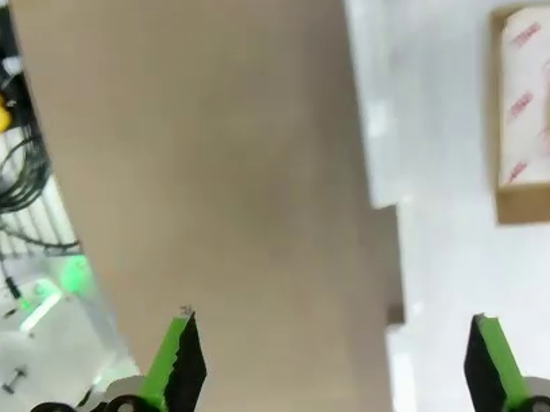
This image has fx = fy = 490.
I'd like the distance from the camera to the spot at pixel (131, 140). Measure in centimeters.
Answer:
roughly 34.0 cm
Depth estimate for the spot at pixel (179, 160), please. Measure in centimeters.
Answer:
roughly 34.1 cm
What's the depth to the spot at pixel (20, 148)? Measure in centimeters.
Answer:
roughly 52.7 cm
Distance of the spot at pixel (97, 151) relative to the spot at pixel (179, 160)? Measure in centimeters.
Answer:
roughly 6.7 cm
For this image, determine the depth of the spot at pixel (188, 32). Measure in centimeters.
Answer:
roughly 29.9 cm
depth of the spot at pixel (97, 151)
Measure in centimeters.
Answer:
roughly 34.9 cm
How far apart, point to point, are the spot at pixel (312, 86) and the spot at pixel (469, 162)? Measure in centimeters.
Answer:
roughly 11.2 cm
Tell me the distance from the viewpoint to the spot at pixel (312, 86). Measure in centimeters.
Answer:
roughly 30.1 cm
